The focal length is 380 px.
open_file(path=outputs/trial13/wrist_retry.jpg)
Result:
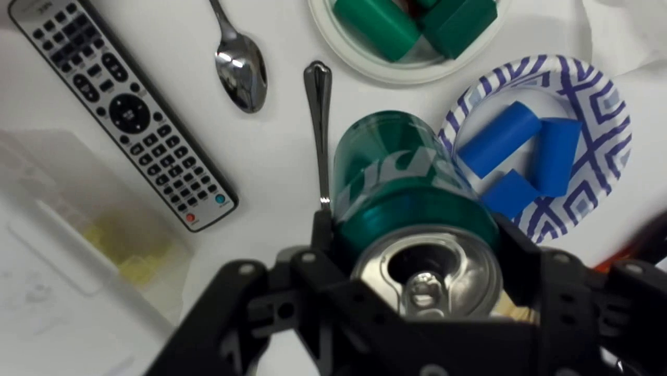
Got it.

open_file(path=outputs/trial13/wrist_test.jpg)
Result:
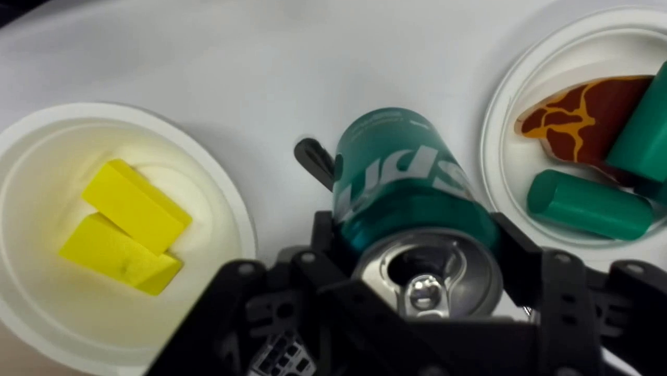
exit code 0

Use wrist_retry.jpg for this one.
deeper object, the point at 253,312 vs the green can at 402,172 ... green can at 402,172
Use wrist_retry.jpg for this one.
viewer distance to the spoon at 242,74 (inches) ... 11
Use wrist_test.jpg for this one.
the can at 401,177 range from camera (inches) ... 5
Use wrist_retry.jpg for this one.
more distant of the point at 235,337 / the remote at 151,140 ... remote at 151,140
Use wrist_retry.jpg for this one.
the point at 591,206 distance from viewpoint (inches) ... 12
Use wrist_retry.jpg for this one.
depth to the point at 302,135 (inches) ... 12
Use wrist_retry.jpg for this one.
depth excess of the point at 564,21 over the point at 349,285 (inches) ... 7
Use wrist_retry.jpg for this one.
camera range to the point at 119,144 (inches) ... 11
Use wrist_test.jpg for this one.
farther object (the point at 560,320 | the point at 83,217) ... point at 83,217
